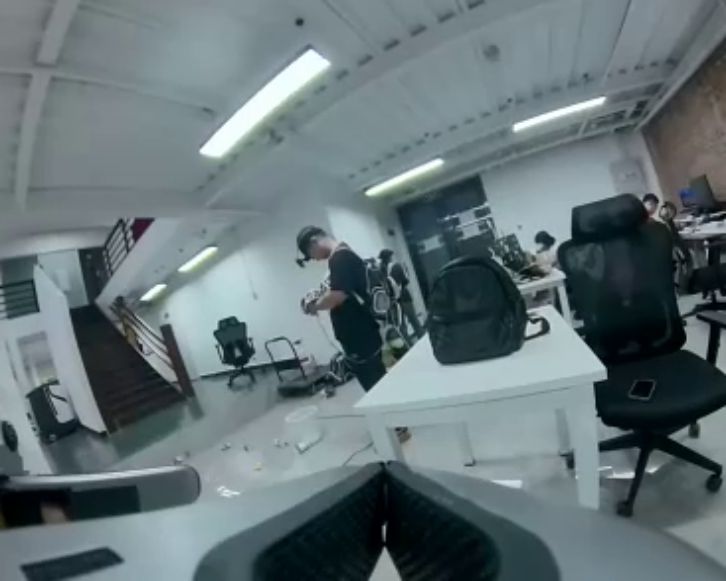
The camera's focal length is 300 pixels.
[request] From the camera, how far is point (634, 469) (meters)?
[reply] about 0.825 m
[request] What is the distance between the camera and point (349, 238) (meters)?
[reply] about 4.217 m
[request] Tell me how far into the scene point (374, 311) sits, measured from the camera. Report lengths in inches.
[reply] about 72.1 in
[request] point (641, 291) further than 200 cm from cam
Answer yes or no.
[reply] no
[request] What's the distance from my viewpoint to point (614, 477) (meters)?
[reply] about 0.843 m
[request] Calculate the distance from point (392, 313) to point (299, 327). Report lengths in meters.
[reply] about 2.757 m
